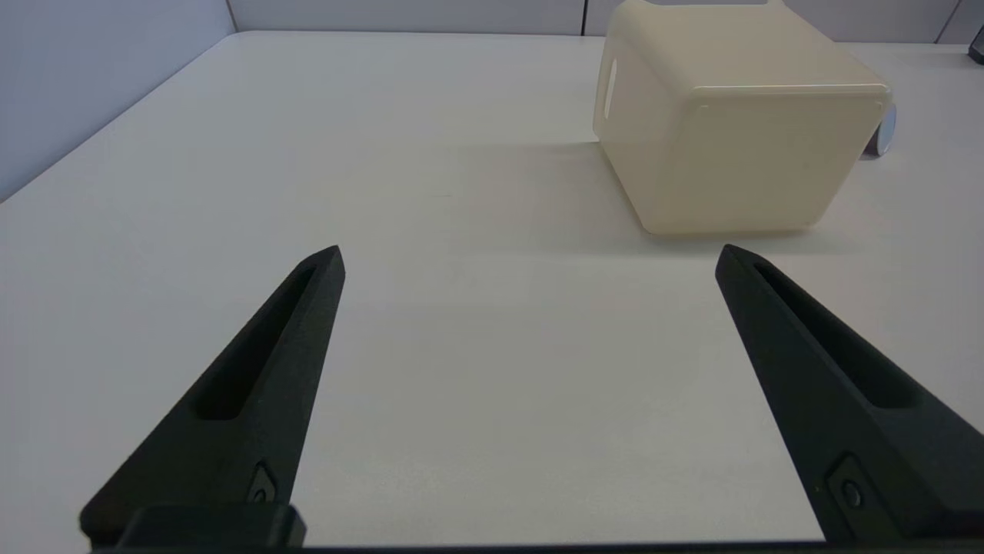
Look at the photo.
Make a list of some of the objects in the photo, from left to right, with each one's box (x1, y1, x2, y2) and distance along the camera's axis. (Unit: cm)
- black plastic object: [80, 247, 344, 548], 7.0 cm
- cream plastic box: [593, 0, 891, 234], 23.8 cm
- black plastic object: [716, 245, 984, 543], 7.0 cm

